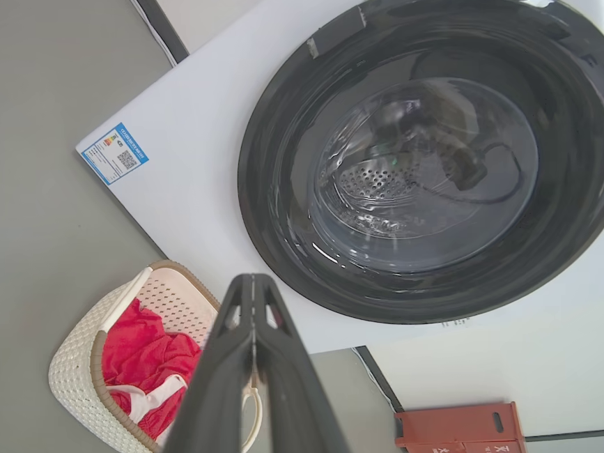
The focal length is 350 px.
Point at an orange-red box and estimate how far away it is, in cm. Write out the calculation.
Position in the image: (460, 439)
Edges: (395, 441), (524, 441)
Span in pixels = 524 - 395 = 129 px
Physical span: about 47.5 cm
Depth = focal length * physical span / span in pixels = 350 * 47.5 / 129 = 128.9 cm
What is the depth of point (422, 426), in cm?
145.9
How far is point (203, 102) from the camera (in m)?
0.505
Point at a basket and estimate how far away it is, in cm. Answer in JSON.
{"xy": [80, 370], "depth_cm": 41.3}
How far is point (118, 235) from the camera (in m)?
0.645
